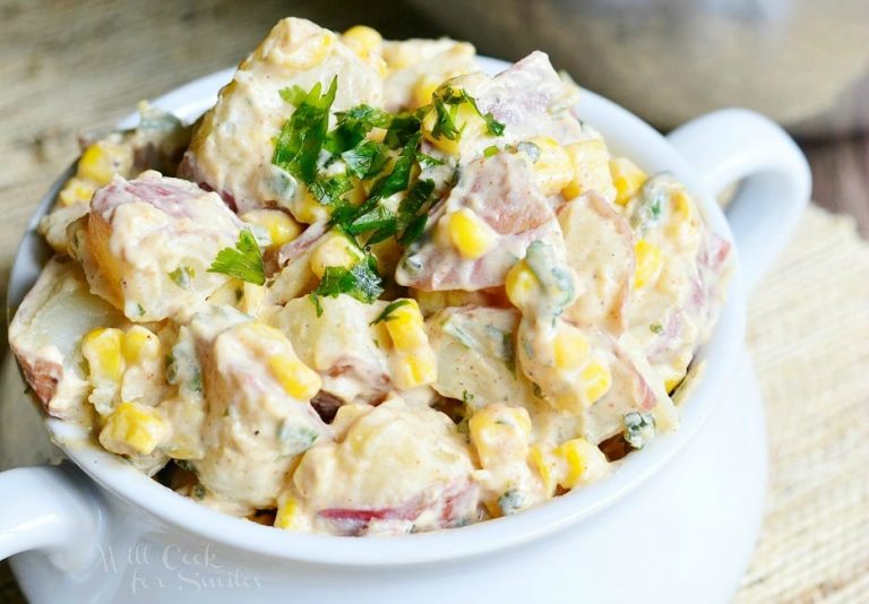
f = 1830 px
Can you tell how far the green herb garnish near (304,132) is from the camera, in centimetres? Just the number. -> 32.1
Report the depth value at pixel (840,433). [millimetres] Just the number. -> 418
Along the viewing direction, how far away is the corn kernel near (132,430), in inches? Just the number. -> 11.2
